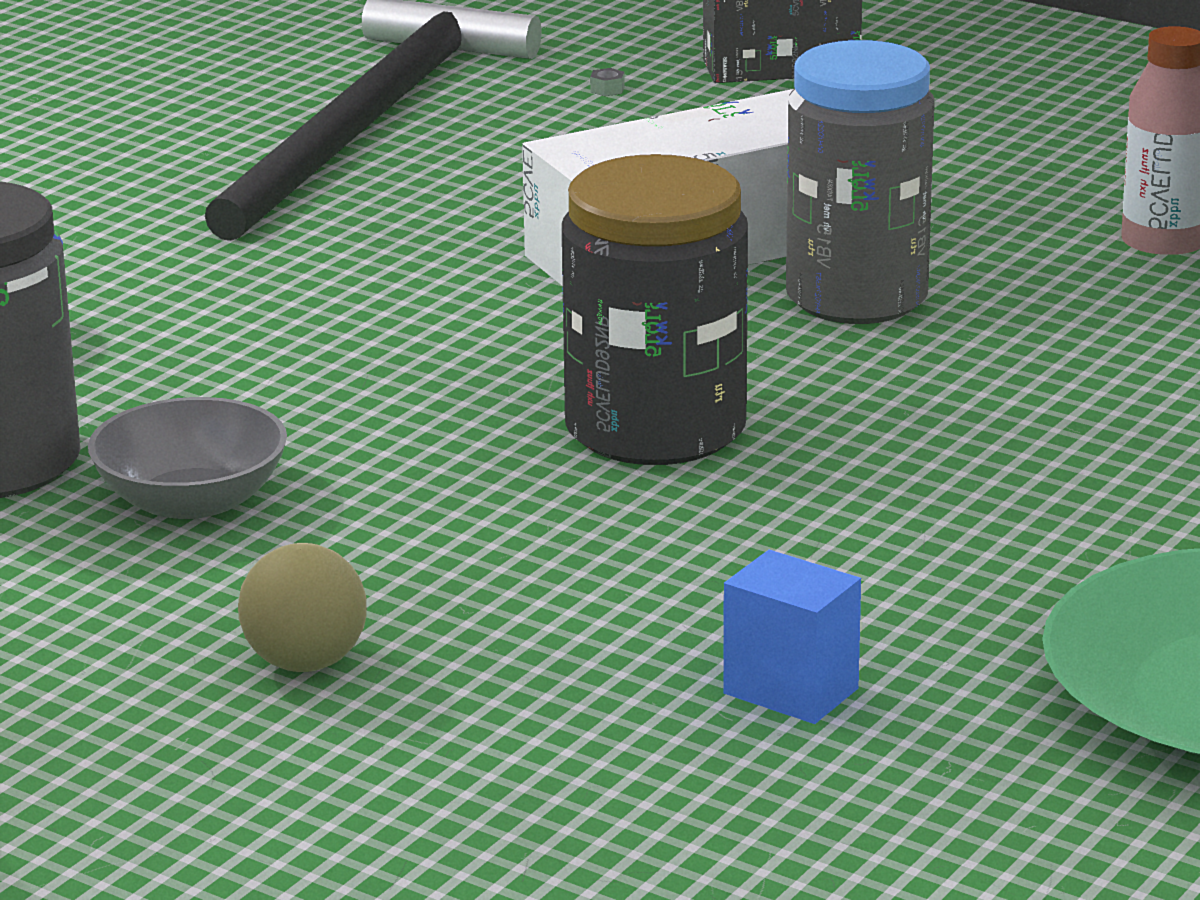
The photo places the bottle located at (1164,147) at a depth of 1.89 metres.
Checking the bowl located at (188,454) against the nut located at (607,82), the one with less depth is the bowl.
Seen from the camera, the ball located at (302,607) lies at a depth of 1.50 metres.
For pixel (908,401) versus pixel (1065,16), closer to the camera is pixel (908,401).
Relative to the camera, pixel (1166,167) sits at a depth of 1.90 metres.
